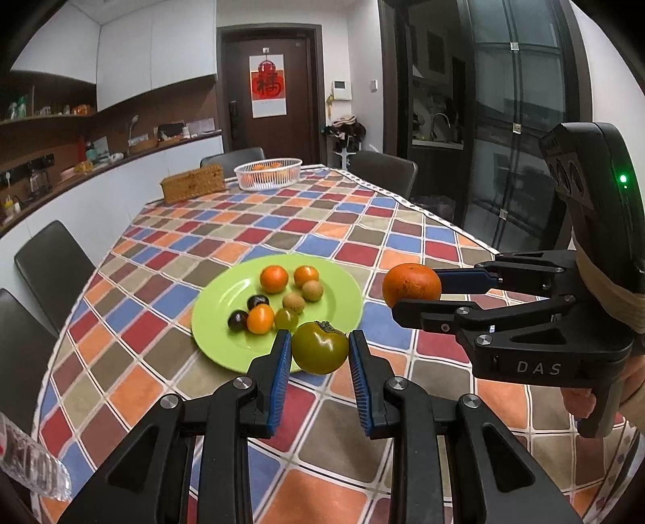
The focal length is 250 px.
If the camera's view of one object were obstructed by the other after lining them up, which would be doing the obstructing, the green tomato seen at 319,348 or the orange tomato seen at 274,277?
the green tomato
With +z pointing forward from the camera, does the orange tomato seen at 274,277 have the greater z coordinate compared with the green tomato seen at 319,348?
yes
